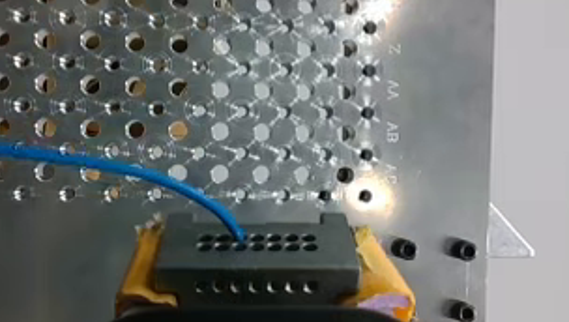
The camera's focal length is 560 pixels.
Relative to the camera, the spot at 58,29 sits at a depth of 0.252 m.
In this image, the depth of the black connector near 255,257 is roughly 0.109 m.
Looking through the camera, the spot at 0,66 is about 0.248 m away.
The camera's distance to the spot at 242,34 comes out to 0.264 m.
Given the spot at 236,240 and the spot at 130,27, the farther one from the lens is the spot at 130,27.
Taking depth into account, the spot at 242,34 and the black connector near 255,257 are 0.174 m apart.
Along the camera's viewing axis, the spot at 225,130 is 0.264 m out.
